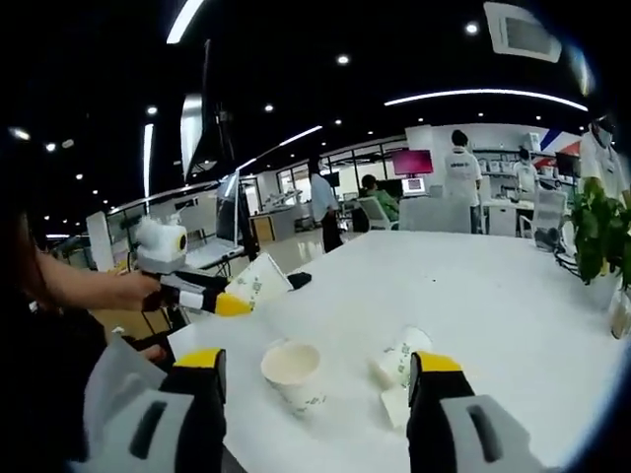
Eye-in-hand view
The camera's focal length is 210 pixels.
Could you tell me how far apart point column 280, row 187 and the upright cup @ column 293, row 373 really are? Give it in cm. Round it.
Looks like 605 centimeters.
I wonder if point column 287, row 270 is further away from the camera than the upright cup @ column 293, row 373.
yes
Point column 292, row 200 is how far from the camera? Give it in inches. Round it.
Maybe 218 inches.
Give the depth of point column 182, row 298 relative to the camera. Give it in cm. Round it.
Somewhere near 22 centimeters.
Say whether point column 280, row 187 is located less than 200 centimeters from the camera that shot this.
no
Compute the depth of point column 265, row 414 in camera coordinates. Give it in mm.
Somewhere near 233 millimeters.
